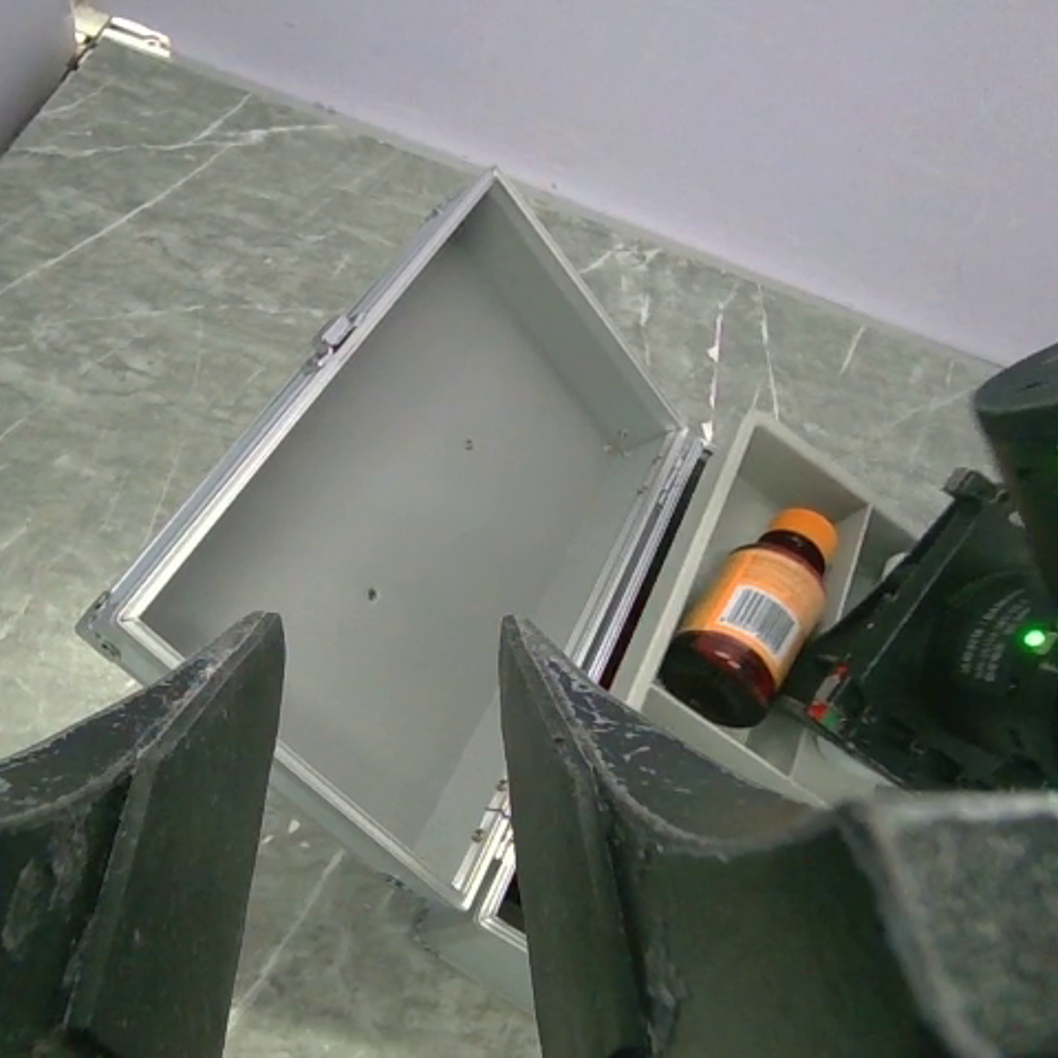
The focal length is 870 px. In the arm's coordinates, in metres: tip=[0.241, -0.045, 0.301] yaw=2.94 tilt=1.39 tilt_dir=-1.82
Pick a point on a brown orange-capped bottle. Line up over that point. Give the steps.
Brown orange-capped bottle: pixel (739, 640)
Where the gripper would land: (312, 811)
Gap right in the image ~ 0.154 m
Gap up in the image ~ 0.069 m
Image right, in the arm's axes = (cos(yaw), sin(yaw)) = (cos(2.94), sin(2.94)) = (-0.980, 0.200)
Image up, in the arm's axes = (-sin(yaw), cos(yaw)) = (-0.200, -0.980)
Move = gap right * image right + gap up * image up = 0.154 * (-0.980, 0.200) + 0.069 * (-0.200, -0.980) = (-0.165, -0.037) m
Target = tip + move = (0.241, -0.045) + (-0.165, -0.037) = (0.076, -0.082) m
Distance to move = sqrt((-0.165)**2 + (-0.037)**2) = 0.169 m
Lined up before moving (within 0.02 m)? 0.169 >= 0.02, so no
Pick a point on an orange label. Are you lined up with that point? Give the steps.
Orange label: pixel (763, 600)
Where the gripper would land: (312, 811)
Gap right in the image ~ 0.168 m
Gap up in the image ~ 0.087 m
Image right, in the arm's axes = (cos(yaw), sin(yaw)) = (cos(2.94), sin(2.94)) = (-0.980, 0.200)
Image up, in the arm's axes = (-sin(yaw), cos(yaw)) = (-0.200, -0.980)
Move = gap right * image right + gap up * image up = 0.168 * (-0.980, 0.200) + 0.087 * (-0.200, -0.980) = (-0.182, -0.052) m
Target = tip + move = (0.241, -0.045) + (-0.182, -0.052) = (0.059, -0.097) m
Distance to move = sqrt((-0.182)**2 + (-0.052)**2) = 0.189 m
Lined up (within 0.02 m)? 0.189 >= 0.02, so no
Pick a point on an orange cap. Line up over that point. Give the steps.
Orange cap: pixel (807, 523)
Where the gripper would land: (312, 811)
Gap right in the image ~ 0.204 m
Gap up in the image ~ 0.132 m
Image right, in the arm's axes = (cos(yaw), sin(yaw)) = (cos(2.94), sin(2.94)) = (-0.980, 0.200)
Image up, in the arm's axes = (-sin(yaw), cos(yaw)) = (-0.200, -0.980)
Move = gap right * image right + gap up * image up = 0.204 * (-0.980, 0.200) + 0.132 * (-0.200, -0.980) = (-0.226, -0.089) m
Target = tip + move = (0.241, -0.045) + (-0.226, -0.089) = (0.015, -0.134) m
Distance to move = sqrt((-0.226)**2 + (-0.089)**2) = 0.243 m
Lined up before moving (within 0.02 m)? 0.243 >= 0.02, so no
